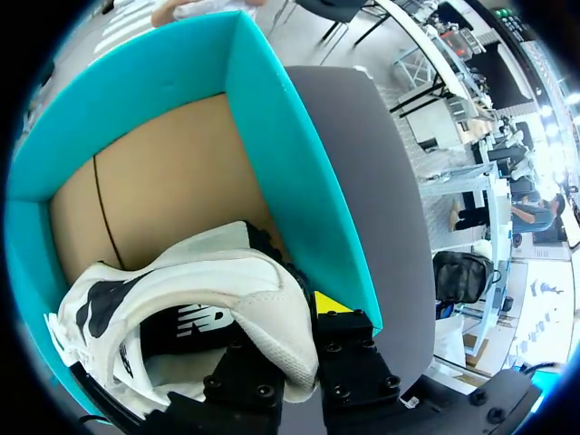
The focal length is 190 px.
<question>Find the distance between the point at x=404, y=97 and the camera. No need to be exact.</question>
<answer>about 57 in</answer>
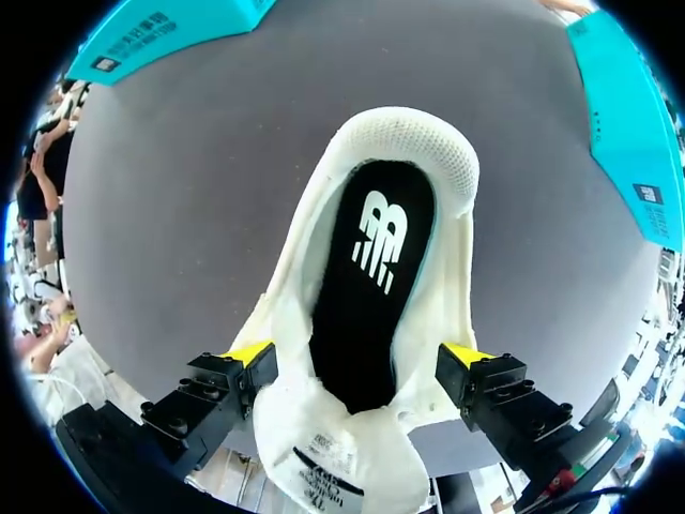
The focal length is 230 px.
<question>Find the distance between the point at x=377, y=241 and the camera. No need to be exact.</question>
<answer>about 5 in</answer>
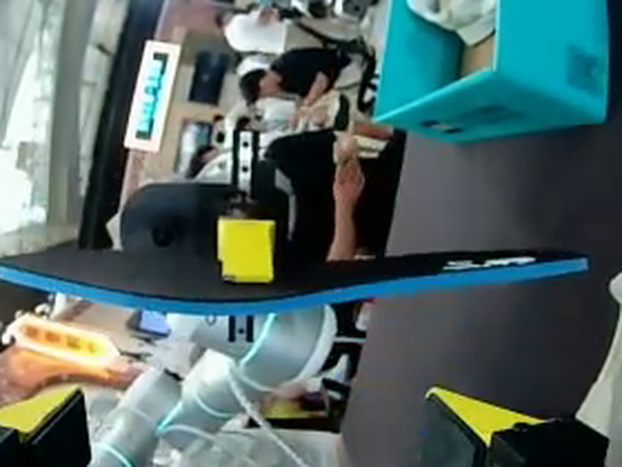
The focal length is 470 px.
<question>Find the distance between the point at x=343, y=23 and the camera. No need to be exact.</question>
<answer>about 174 in</answer>
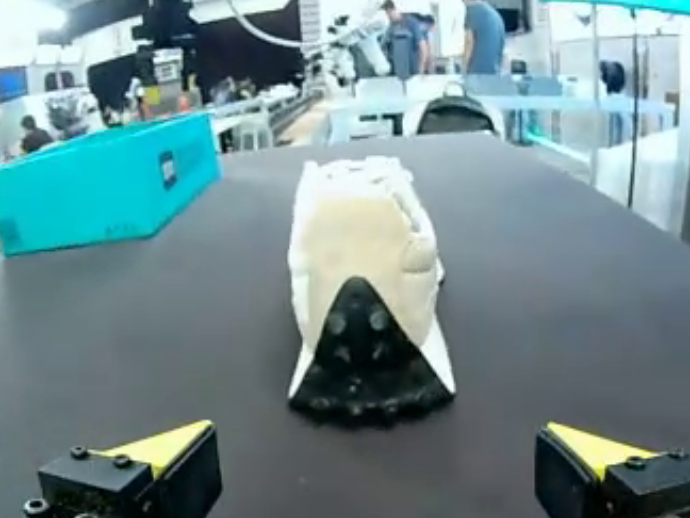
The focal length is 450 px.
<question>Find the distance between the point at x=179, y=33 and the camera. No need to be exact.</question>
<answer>about 27 in</answer>
